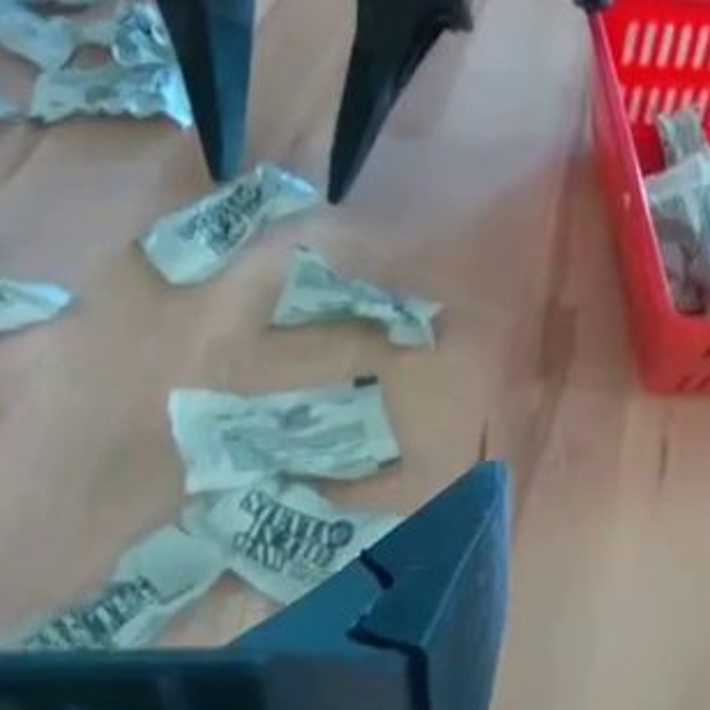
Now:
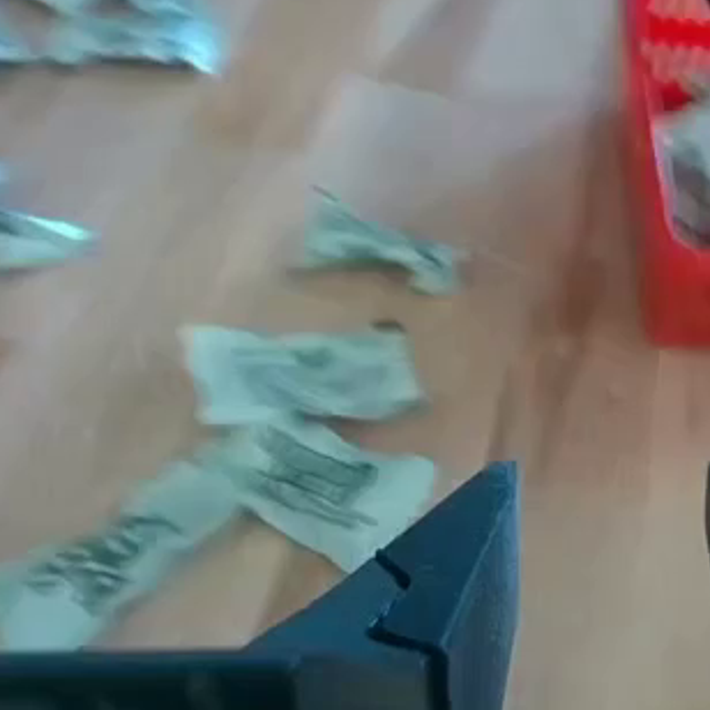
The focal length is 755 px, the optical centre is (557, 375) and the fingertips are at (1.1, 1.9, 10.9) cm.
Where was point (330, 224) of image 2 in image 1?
[310, 282]
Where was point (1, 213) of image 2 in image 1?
out of view
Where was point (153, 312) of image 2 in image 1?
[135, 375]
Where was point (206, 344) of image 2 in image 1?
[189, 410]
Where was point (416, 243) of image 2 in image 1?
[392, 299]
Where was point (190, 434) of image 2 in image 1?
[175, 500]
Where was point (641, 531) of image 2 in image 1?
[614, 570]
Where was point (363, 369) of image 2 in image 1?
[342, 427]
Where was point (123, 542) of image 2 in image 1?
[113, 611]
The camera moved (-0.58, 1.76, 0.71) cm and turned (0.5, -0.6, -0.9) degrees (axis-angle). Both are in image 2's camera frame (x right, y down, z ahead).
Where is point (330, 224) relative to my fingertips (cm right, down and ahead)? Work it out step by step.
In image 1: (310, 282)
Lens distortion: small
Corrected for the turn = (310, 282) rotated by (-0.5, 0.6, 0.9) degrees = (320, 285)
Shift in y = 285 - 224 = 61 px
Pixels from centre = 285 - 375 = -90 px
Depth = (focal length * move down - pixels from centre * move ahead) / shift = (755 * 1.76 - (-90) * 0.71) / 61 = (1328.8 - (-63.9)) / 61 = 1392.7 / 61 = 22.8 cm
Right of the camera = (x - centre x) * depth / focal length = (330 - 557) * 22.8 / 755 = -6.9 cm
Down from the camera = (y - centre y) * depth / focal length = (224 - 375) * 22.8 / 755 = -4.6 cm
From the fingertips = (right, down, depth) - fingertips = (-6.9, -4.6, 22.8) - (1.1, 1.9, 10.9) = (-8.0, -6.5, 11.9) cm
Between the fingers? no
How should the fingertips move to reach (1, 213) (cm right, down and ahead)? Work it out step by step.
In image 1: out of view, so can't triangulate
Depth: about 21.2 cm
Right of the camera: about -15.8 cm
Down from the camera: about -4.6 cm
From the fingertips = (right, down, depth) - fingertips = (-15.8, -4.6, 21.2) - (1.1, 1.9, 10.9) = (-16.9, -6.5, 10.3) cm
Between the fingers? no
